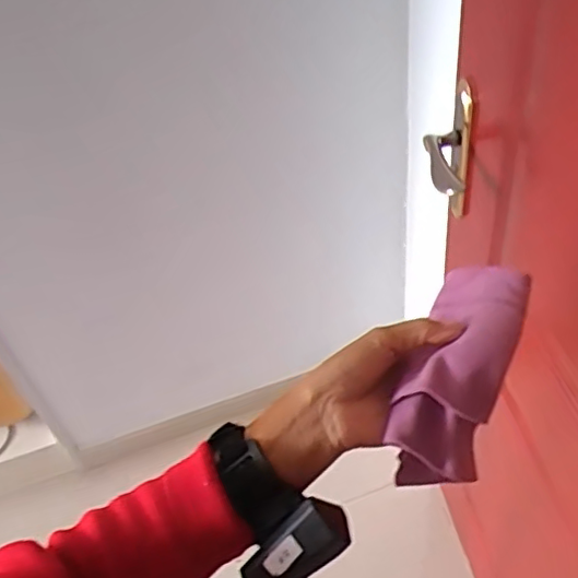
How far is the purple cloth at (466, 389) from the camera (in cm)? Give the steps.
Endpoints: (488, 265), (418, 486)
Real size: about 15.5 cm
Apparent size = sqrt((488 - 418)^2 + (486 - 265)^2) = 232 px
Focal length: about 630 px
Depth = focal length * real size / apparent size = 630 * 15.5 / 232 = 42.1 cm
